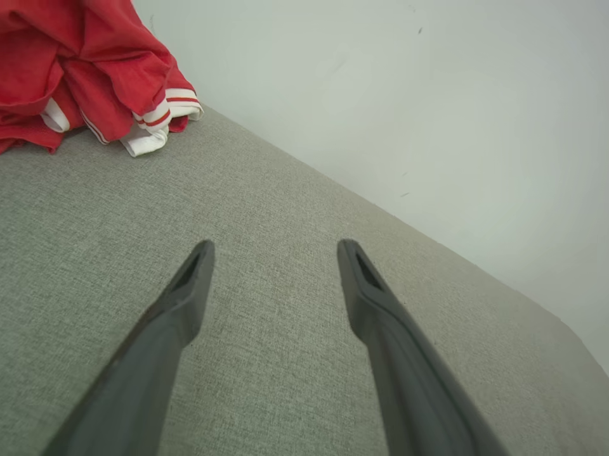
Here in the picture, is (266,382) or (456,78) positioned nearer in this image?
(266,382)

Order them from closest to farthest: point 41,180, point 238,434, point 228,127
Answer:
point 238,434
point 41,180
point 228,127

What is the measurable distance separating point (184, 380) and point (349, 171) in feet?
1.71

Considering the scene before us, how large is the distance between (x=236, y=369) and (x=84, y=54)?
210mm

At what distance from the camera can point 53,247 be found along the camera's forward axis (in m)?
0.15

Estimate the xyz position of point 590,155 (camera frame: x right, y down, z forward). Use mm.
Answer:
(525, -134, 605)

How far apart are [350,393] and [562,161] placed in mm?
652

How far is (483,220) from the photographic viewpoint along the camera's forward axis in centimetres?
68.1

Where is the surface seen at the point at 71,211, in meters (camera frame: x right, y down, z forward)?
(-0.139, -0.010, 0.171)

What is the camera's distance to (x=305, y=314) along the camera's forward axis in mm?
218

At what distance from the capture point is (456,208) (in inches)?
26.21

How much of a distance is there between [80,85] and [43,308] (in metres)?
0.14

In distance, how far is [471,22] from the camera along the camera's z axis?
1.589ft

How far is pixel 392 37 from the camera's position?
494mm

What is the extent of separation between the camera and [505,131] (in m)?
0.58

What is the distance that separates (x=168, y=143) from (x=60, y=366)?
7.79 inches

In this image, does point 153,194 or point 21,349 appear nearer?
point 21,349

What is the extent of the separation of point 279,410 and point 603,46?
0.71 metres

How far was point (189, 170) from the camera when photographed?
256mm

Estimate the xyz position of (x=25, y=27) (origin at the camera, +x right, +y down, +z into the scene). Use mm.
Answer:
(-149, -108, 142)

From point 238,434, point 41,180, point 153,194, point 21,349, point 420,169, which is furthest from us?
point 420,169

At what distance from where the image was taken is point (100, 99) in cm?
19.1

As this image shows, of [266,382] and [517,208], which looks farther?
[517,208]
